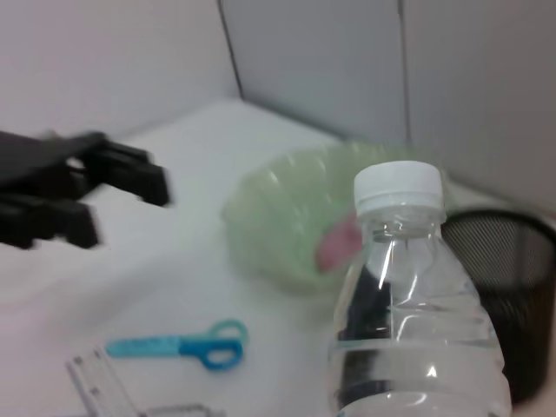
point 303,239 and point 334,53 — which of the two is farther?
point 334,53

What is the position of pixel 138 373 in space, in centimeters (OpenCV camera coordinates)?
(-11.7, 13.2, 42.7)

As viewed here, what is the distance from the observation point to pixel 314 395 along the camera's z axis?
15.06 inches

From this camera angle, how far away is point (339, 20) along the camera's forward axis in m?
0.627

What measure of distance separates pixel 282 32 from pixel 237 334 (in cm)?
45.9

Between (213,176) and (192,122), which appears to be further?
(192,122)

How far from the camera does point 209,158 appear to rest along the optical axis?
2.415 feet

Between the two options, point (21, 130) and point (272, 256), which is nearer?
point (272, 256)

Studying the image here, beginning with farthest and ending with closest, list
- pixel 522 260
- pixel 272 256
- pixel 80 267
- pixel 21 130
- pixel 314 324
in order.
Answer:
pixel 21 130 > pixel 80 267 > pixel 272 256 > pixel 314 324 > pixel 522 260

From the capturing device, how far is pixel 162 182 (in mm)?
387

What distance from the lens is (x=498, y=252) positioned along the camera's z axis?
0.369m

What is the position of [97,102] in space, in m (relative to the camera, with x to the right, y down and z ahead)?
(-0.283, -0.164, 0.804)

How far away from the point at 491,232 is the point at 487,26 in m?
0.208

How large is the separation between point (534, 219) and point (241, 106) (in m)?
0.611

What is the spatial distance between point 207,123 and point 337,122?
23.1 centimetres

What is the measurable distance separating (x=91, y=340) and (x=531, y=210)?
43.0 cm

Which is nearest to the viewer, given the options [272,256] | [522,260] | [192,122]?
[522,260]

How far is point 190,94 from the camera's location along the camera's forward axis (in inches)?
34.73

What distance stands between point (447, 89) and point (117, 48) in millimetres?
500

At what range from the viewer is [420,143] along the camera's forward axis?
60.4 centimetres

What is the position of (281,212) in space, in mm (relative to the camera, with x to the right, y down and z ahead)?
(-2, 2, 554)

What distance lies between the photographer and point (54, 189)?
35.6cm

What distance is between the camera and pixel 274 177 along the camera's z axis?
0.562m
